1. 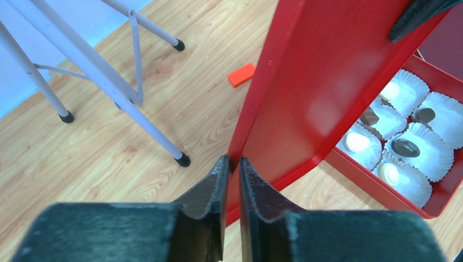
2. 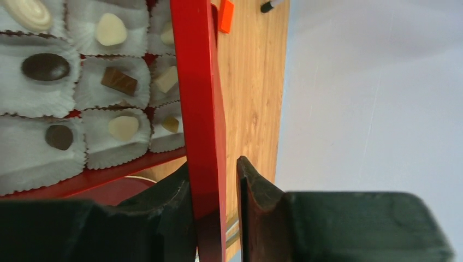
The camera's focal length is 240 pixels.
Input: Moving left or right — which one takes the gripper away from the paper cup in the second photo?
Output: right
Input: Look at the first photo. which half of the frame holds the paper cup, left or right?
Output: right
